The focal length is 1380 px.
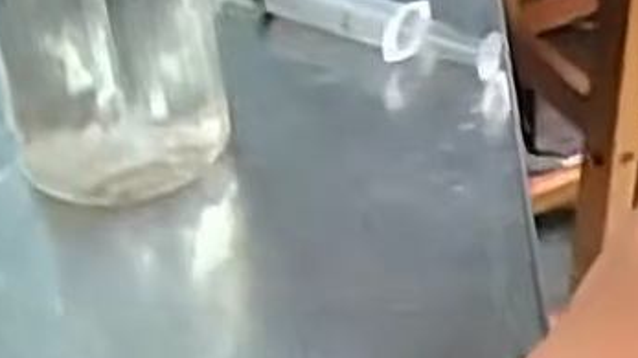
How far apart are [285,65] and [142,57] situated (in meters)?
0.09

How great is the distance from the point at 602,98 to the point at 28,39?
0.80 meters

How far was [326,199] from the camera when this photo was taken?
0.41 meters

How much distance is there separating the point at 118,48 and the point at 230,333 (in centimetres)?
8.7

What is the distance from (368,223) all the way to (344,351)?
52mm

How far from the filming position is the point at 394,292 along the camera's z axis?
383 millimetres

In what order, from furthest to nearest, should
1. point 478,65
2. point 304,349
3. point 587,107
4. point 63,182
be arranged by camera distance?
point 587,107 > point 478,65 > point 63,182 > point 304,349

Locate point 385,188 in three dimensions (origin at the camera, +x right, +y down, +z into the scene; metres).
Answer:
(0.020, 0.003, 0.419)

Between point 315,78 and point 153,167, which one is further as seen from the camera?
point 315,78

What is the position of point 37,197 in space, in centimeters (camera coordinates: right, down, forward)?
(-8.3, 0.6, 42.0)

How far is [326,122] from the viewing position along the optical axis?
456 mm

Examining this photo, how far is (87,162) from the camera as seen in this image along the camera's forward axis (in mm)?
406

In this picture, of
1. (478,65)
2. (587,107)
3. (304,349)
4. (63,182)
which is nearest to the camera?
(304,349)

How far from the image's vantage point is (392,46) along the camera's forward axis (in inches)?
18.14

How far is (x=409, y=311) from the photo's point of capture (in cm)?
37.9

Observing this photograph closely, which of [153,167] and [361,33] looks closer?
[153,167]

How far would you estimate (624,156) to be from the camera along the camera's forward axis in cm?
105.5

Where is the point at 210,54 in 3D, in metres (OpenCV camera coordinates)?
(-0.031, -0.036, 0.405)

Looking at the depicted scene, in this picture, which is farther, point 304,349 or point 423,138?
point 423,138

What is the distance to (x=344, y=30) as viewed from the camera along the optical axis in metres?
0.47

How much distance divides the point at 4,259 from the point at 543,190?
3.649ft

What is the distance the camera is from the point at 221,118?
421 millimetres

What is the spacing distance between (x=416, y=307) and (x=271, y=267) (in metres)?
0.04
